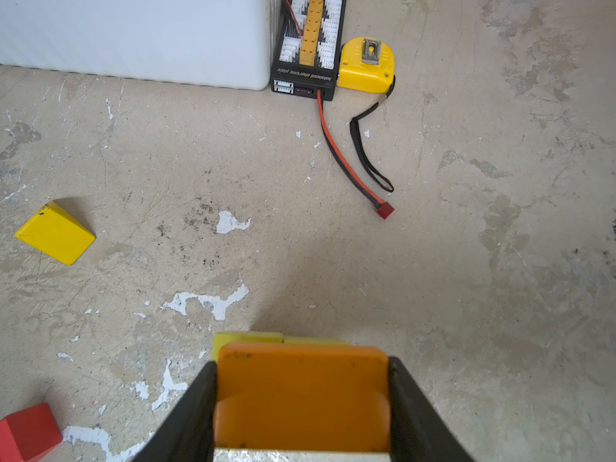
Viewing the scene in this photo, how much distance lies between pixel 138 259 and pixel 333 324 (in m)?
0.174

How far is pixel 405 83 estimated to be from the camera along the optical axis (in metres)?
0.297

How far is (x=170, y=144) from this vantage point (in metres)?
0.251

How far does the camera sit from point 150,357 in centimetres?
19.7

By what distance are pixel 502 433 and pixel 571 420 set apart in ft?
0.188

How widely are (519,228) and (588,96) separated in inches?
7.70

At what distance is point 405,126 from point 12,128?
1.301ft

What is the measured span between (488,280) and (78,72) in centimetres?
45.0

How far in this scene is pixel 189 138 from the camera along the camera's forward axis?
0.836ft

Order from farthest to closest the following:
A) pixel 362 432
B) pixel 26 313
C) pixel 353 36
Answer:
pixel 353 36 > pixel 26 313 > pixel 362 432

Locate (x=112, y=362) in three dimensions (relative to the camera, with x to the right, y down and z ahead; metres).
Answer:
(-0.151, 0.095, 0.193)

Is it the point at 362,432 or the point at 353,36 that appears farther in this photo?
the point at 353,36

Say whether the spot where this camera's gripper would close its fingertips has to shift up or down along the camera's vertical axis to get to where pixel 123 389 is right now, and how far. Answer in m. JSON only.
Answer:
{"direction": "down", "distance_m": 0.061}

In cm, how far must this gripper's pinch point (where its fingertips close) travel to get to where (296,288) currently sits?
12.7

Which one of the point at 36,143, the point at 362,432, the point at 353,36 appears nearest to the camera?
the point at 362,432

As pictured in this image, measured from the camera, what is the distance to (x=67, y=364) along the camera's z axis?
0.190m

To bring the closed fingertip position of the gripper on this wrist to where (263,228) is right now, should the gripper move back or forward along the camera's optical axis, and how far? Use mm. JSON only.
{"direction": "forward", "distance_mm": 139}

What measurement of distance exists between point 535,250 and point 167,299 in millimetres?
331

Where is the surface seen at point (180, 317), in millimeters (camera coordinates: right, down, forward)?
(-104, 66, 206)

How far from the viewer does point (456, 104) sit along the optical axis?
0.294 meters

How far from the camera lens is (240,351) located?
0.089 m

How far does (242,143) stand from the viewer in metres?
0.258

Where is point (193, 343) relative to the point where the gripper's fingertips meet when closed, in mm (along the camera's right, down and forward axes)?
(-85, 34, 107)

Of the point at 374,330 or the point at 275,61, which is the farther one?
the point at 275,61

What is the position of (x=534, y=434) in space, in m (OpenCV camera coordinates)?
(0.171, 0.145, 0.206)

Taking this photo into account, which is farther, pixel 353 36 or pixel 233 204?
pixel 353 36

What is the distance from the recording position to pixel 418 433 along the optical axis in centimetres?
6.8
